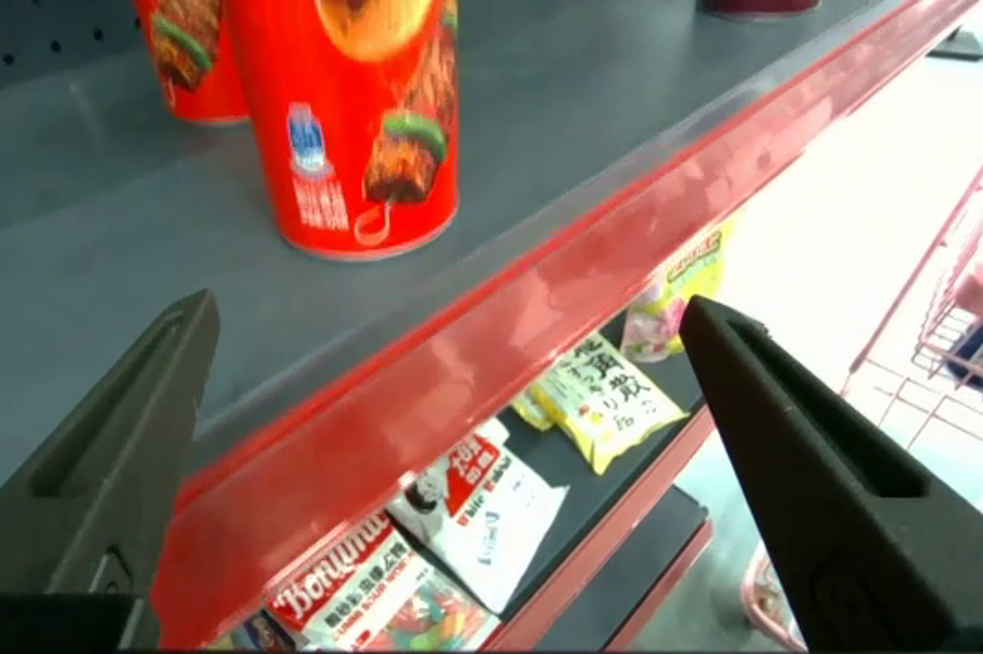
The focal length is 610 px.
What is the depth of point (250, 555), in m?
0.152
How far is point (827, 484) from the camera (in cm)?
8.4
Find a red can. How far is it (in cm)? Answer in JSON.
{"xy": [346, 61], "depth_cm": 15.6}
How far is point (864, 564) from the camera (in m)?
0.077
